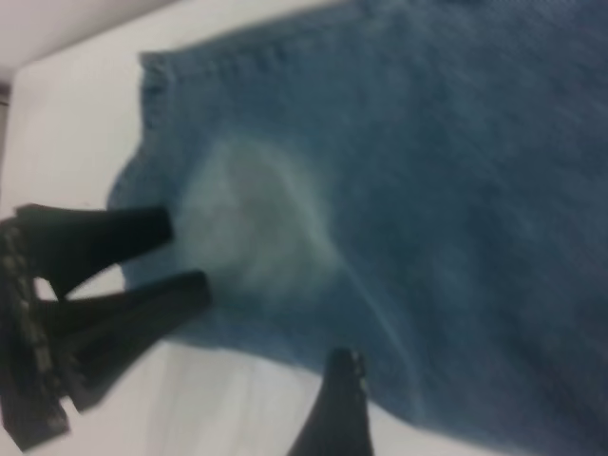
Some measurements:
1. Which is closer to the camera if you compare pixel (90, 137) and pixel (599, 391)?
pixel (599, 391)
2. Pixel (377, 199) — depth (m)? Digits only.
0.270
3. what's the gap in depth from pixel (607, 369) to pixel (320, 167)
Measure in m. Digits only.
0.111
4. 1.2 metres — is pixel (59, 78) closer than that to the camera? True or false?
true
